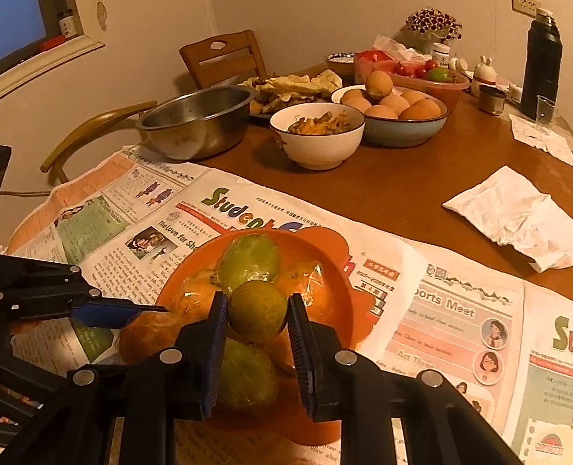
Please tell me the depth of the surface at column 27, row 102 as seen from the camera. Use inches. 23.2
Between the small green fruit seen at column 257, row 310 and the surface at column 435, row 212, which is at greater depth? surface at column 435, row 212
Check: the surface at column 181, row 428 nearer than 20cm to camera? Yep
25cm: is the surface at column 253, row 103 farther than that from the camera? Yep
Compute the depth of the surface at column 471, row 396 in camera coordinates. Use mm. 137
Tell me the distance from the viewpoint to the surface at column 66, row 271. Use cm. 14.4
